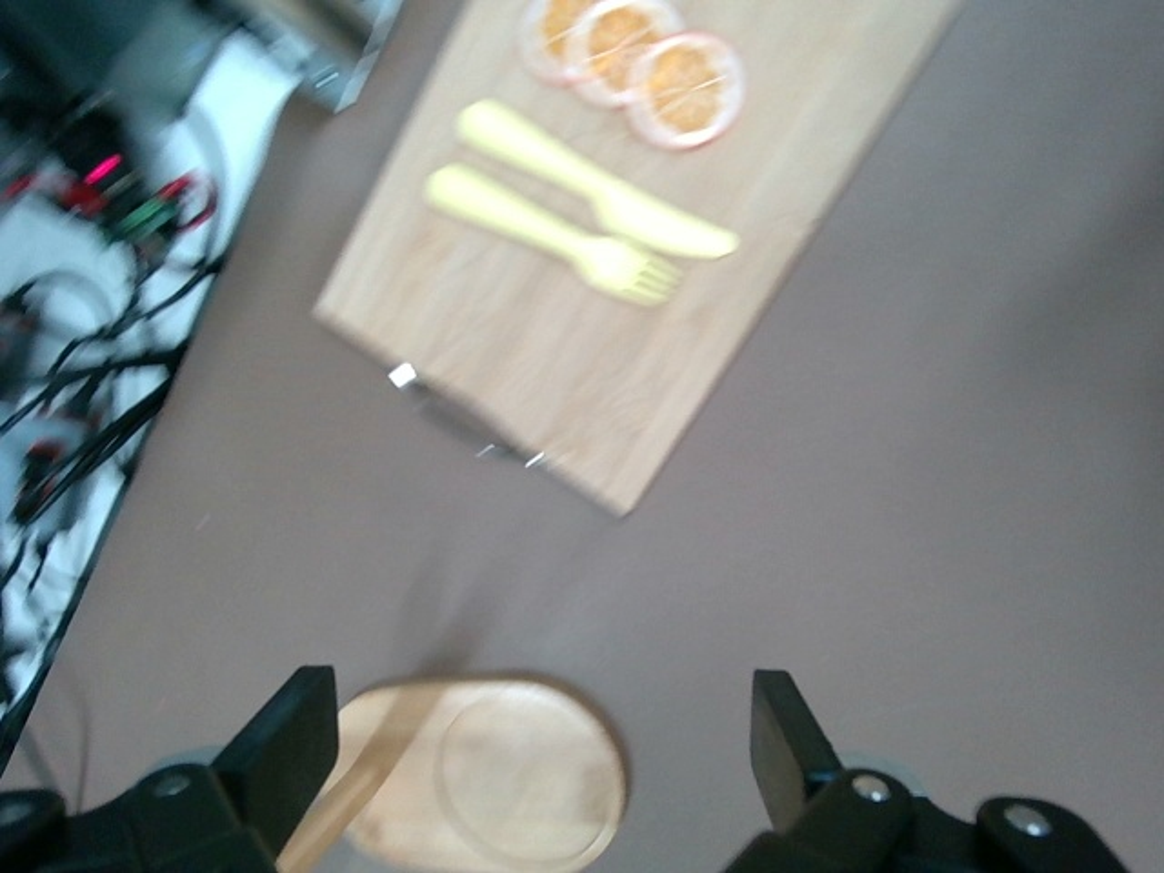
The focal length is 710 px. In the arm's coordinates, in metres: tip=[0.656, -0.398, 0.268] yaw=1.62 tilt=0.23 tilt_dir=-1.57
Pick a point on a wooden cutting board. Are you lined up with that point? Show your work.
Wooden cutting board: at (592, 381)
Spot straight below the gripper: (675, 510)
Gap right in the image ≈ -0.046 m
Gap up in the image ≈ 0.079 m
Image right, in the arm's axes = (cos(yaw), sin(yaw)) = (cos(1.62), sin(1.62)) = (-0.049, 0.999)
Image up, in the arm's axes = (-sin(yaw), cos(yaw)) = (-0.999, -0.049)
Move = gap right × image right + gap up × image up = -0.046 × (-0.049, 0.999) + 0.079 × (-0.999, -0.049) = (-0.077, -0.050) m
Goal = tip + move = (0.656, -0.398) + (-0.077, -0.050) = (0.579, -0.448) m
Length of the move = √((-0.077)² + (-0.050)²) = 0.092 m
Lined up (within 0.02 m)? 0.092 ≥ 0.02, so no
